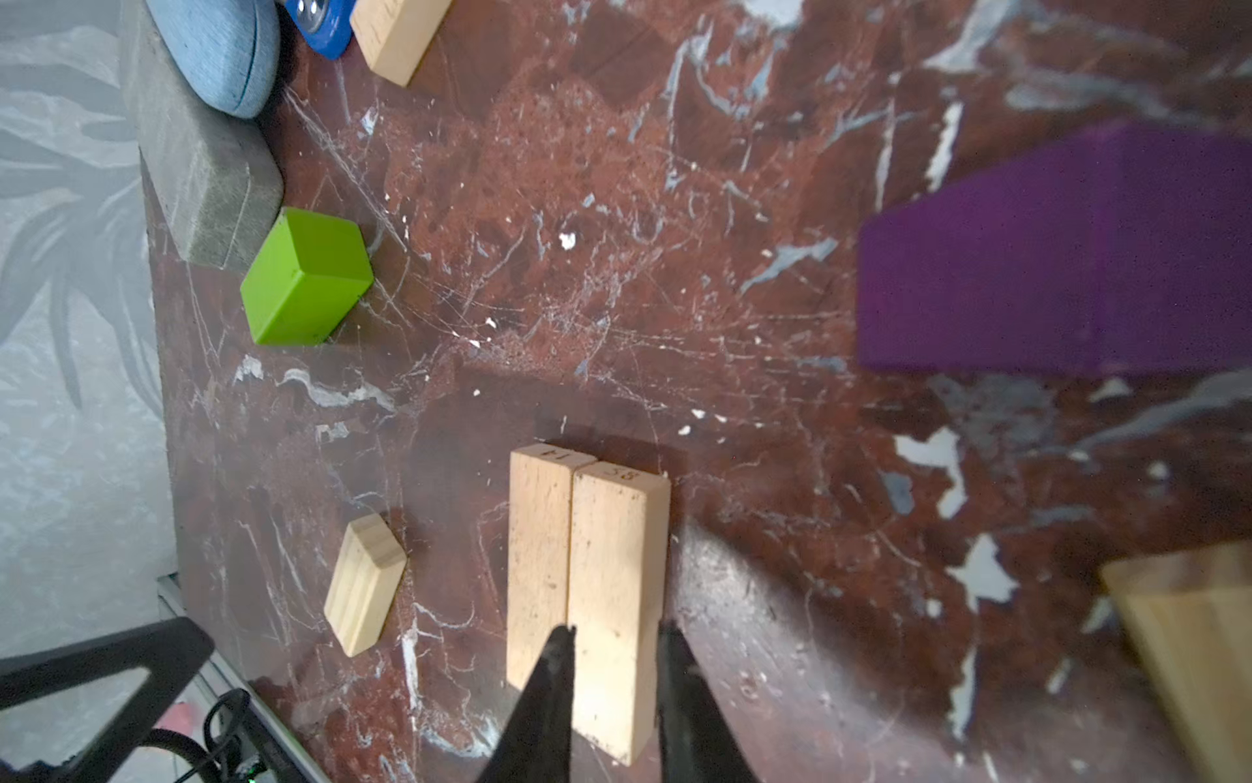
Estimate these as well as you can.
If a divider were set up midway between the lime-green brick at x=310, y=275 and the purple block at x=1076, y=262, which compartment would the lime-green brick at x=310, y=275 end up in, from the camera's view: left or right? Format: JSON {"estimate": "left"}
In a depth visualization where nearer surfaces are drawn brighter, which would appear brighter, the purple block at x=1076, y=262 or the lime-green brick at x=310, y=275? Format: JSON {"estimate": "the purple block"}
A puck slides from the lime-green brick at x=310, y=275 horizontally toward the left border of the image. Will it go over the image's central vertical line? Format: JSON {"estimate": "no"}
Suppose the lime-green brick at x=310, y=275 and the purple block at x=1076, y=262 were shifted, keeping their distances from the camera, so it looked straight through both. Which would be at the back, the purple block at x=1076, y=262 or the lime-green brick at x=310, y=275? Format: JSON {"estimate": "the lime-green brick"}
